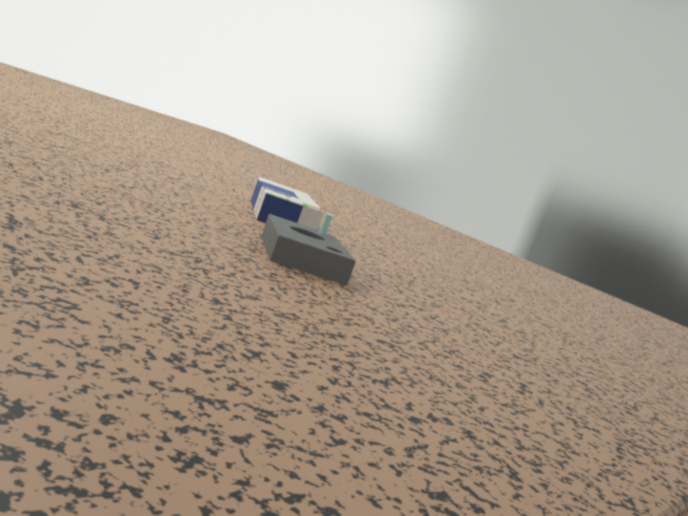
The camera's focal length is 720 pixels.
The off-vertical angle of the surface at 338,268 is 0 degrees.
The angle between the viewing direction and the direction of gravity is 81 degrees.
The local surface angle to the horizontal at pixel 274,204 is 90 degrees.
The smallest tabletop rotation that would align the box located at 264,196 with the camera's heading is 14 degrees.
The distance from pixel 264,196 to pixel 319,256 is 133 millimeters.
